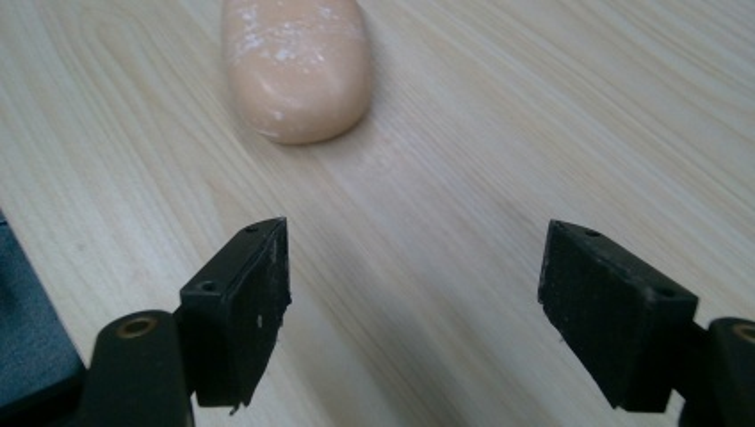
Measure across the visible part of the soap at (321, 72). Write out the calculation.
Physical size: about 5.6 cm
Opposite edges: (227, 72), (373, 72)
Size in pixels = 373 - 227 = 146 px
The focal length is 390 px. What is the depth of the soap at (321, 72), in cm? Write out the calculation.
Distance from the camera = focal length * physical size / size in pixels = 390 * 5.6 / 146 = 15.0 cm
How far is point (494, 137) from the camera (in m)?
0.160
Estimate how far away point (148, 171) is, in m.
0.155
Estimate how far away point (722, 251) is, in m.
0.143
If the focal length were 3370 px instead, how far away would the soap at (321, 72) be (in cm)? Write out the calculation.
Distance from the camera = focal length * physical size / size in pixels = 3370 * 5.6 / 146 = 129.3 cm
